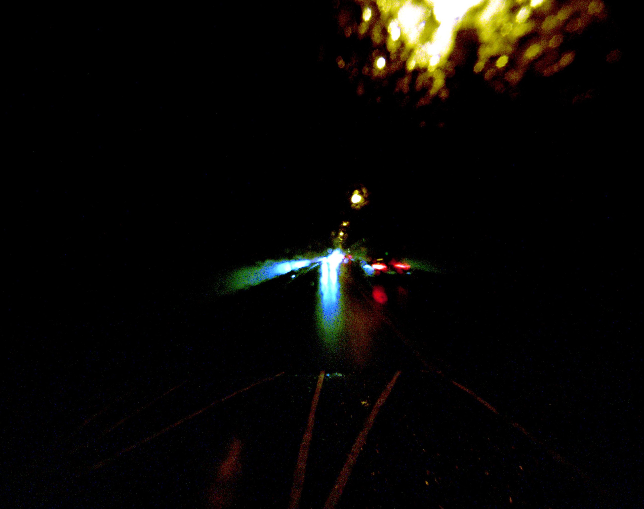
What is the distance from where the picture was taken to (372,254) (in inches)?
1474

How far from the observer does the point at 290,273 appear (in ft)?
65.2

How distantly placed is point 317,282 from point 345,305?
19.9 feet

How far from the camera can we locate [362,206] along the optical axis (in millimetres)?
15172

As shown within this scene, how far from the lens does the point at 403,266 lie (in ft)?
28.7

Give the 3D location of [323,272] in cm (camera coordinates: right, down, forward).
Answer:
(0, 144, 2176)

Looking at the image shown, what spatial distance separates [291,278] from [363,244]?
36644mm

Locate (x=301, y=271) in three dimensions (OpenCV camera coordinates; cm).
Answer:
(-209, 135, 2159)

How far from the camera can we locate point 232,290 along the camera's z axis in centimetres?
849

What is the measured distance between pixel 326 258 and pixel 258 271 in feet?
97.0

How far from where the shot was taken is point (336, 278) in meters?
15.4

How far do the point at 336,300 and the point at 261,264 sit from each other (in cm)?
602

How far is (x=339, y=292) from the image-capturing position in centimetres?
997

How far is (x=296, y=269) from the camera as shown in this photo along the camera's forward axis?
23.5 m

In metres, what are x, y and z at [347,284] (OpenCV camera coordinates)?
(1.33, 1.50, 12.57)

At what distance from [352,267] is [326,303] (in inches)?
743

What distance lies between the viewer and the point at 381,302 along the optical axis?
7592 millimetres
